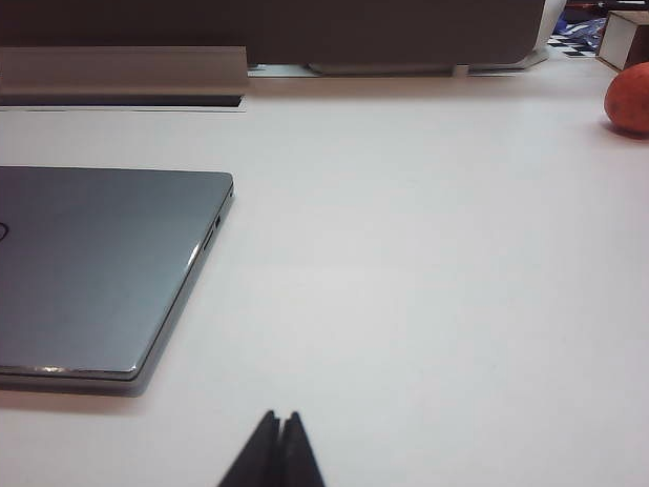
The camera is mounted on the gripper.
**Question:** Depth to the surface at (521,410), please.
**Answer:** around 24.9 cm

**Question:** Give the 3D distance separating the surface at (348,410) and the surface at (479,113).
**Answer:** around 48.0 cm

**Question:** So how far away from us is the surface at (479,113) in this picture?
**Answer:** around 61.2 cm

